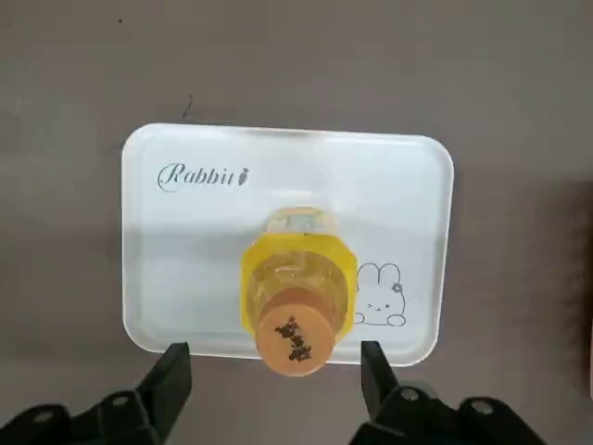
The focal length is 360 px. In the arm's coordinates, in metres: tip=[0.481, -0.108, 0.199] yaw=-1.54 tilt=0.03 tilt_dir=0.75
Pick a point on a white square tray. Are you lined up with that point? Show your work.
White square tray: at (385, 184)
Spot straight below the gripper: (277, 349)
Error right in the image ≈ 0.088 m
Error up in the image ≈ 0.073 m
Image right, in the arm's axes = (cos(yaw), sin(yaw)) = (cos(-1.54), sin(-1.54)) = (0.031, -1.000)
Image up, in the arm's axes = (-sin(yaw), cos(yaw)) = (1.000, 0.031)
Move = error right × image right + error up × image up = 0.088 × (0.031, -1.000) + 0.073 × (1.000, 0.031) = (0.076, -0.086) m
New position = tip + move = (0.481, -0.108) + (0.076, -0.086) = (0.557, -0.194) m
Distance to move = √(0.076² + (-0.086)²) = 0.115 m
Lined up (within 0.02 m)? 0.115 ≥ 0.02, so no
